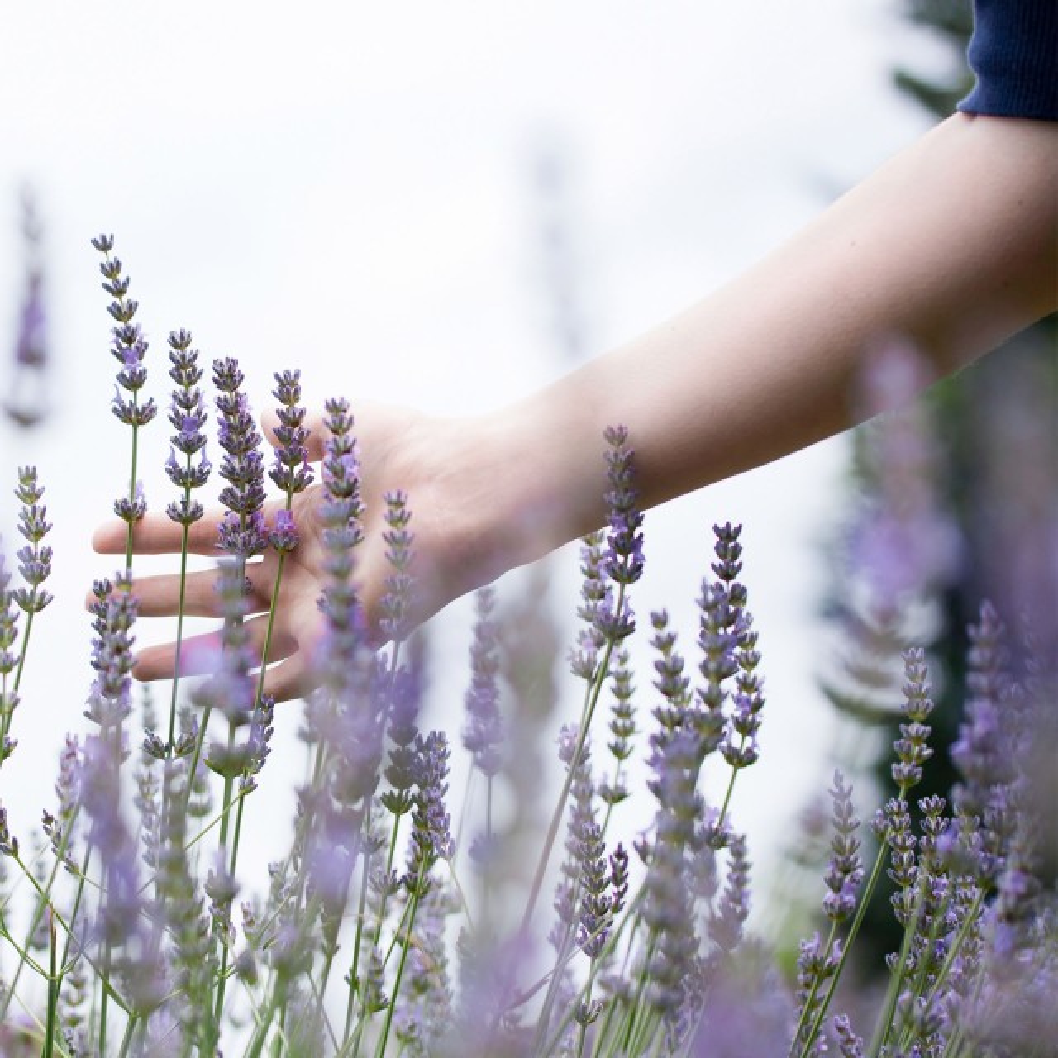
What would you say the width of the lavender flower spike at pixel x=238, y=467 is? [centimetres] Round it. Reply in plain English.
It measures about 2 cm.
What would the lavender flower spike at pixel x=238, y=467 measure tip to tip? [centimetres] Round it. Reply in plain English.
Best guess, 8 cm.
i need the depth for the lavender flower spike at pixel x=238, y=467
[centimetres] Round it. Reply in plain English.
Maybe 91 cm.
